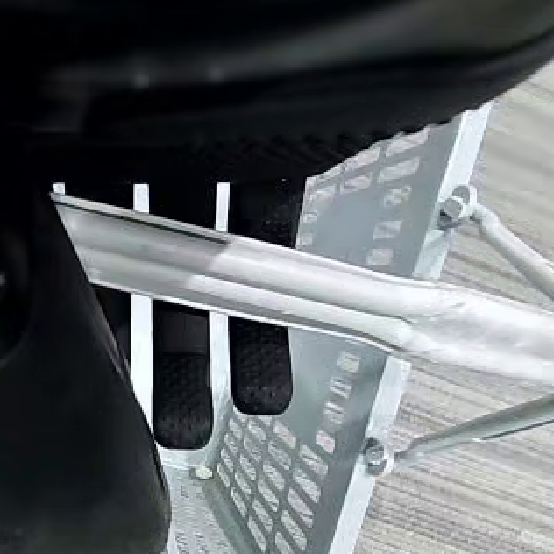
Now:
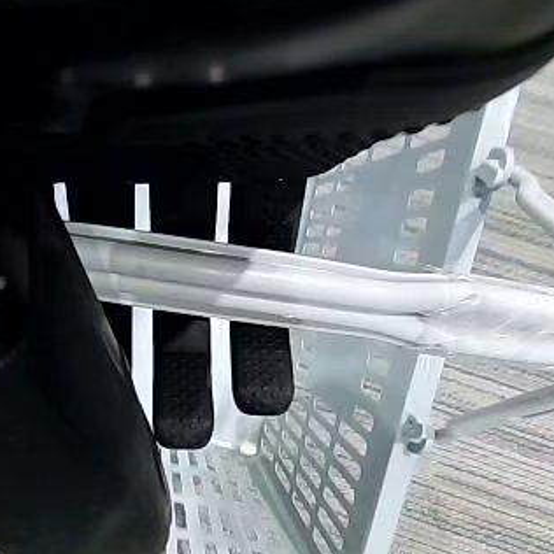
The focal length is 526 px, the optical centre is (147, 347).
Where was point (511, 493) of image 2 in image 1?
[437, 482]
